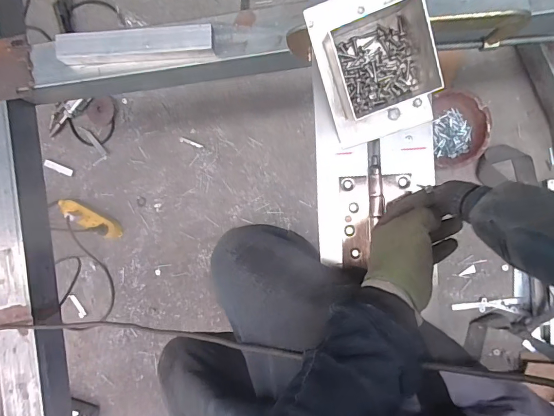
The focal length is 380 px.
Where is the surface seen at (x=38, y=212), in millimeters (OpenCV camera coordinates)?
(-469, 9, 739)

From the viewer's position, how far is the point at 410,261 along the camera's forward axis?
37.0 centimetres

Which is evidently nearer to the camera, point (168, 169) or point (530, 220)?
point (530, 220)

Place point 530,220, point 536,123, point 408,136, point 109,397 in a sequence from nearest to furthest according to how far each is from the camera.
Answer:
1. point 530,220
2. point 408,136
3. point 536,123
4. point 109,397

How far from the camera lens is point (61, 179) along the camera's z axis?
1.227 metres

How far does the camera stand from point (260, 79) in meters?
1.128

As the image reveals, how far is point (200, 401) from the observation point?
0.512m

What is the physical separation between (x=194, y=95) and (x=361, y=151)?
795 millimetres

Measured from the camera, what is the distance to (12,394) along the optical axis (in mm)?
687

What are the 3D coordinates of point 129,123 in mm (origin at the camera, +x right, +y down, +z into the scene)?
(-470, -266, 1212)

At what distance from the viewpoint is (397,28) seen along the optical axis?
48.1 centimetres

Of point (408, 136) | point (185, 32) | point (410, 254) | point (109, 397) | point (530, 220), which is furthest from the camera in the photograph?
point (109, 397)

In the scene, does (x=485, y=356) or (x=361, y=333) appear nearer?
(x=361, y=333)

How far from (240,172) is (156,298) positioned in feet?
1.567

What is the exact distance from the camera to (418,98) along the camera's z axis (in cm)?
50.4

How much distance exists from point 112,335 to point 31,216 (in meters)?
0.601

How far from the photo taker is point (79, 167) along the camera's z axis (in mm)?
1233

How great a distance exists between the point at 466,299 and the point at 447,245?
0.730 metres

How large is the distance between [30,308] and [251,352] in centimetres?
49.4

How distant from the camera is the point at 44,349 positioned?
0.710 m

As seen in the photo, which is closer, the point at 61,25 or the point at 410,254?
the point at 410,254

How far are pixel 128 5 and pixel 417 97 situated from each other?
1065 millimetres

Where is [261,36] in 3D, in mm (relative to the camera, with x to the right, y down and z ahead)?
(-26, -288, 648)
